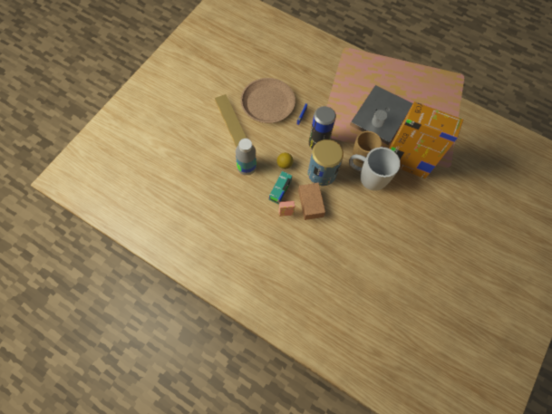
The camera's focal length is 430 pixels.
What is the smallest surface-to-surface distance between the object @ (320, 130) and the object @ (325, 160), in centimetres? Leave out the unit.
2.6

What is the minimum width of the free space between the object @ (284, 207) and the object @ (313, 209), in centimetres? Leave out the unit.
2.4

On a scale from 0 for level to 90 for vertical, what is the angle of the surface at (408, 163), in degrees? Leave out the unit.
90

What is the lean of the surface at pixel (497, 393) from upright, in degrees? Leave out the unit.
90

